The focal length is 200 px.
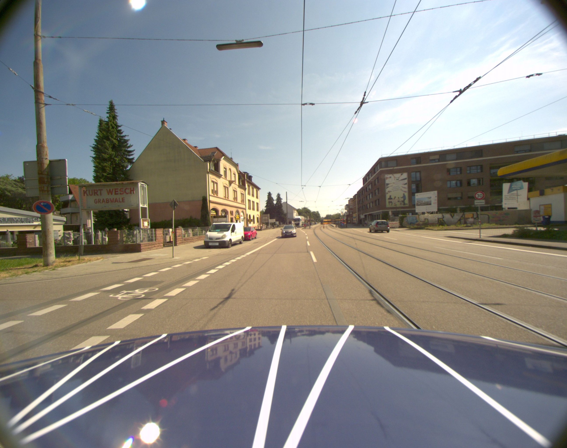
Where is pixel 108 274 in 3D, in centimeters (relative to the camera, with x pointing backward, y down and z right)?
(-736, 179, -650)

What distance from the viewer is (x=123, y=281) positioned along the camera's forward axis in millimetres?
6484

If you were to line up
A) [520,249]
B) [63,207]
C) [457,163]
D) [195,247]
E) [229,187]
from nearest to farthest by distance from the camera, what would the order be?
[520,249], [195,247], [229,187], [63,207], [457,163]

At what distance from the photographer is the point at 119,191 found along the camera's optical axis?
12.6 metres

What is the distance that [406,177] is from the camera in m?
49.1

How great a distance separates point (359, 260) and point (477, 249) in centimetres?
705

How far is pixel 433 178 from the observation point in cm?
4742

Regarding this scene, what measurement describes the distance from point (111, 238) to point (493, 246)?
2188cm

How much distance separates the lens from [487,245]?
11608mm

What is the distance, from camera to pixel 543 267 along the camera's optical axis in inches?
240

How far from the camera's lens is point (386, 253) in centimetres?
963

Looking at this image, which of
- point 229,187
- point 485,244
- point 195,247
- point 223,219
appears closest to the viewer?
point 485,244

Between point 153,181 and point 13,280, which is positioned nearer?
point 13,280

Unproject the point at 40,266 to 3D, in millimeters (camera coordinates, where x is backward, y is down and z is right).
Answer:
(-8740, 1756, -10717)

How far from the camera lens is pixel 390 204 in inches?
1979

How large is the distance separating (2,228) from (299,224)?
5792 cm

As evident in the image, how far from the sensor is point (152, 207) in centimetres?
2788

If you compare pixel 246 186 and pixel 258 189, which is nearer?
pixel 246 186

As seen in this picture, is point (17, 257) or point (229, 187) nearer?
point (17, 257)

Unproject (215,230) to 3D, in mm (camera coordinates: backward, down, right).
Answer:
(-16581, 336, -5743)

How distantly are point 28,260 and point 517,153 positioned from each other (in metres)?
74.1

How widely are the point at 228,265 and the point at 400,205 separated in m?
52.2

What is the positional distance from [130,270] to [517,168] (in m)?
27.2
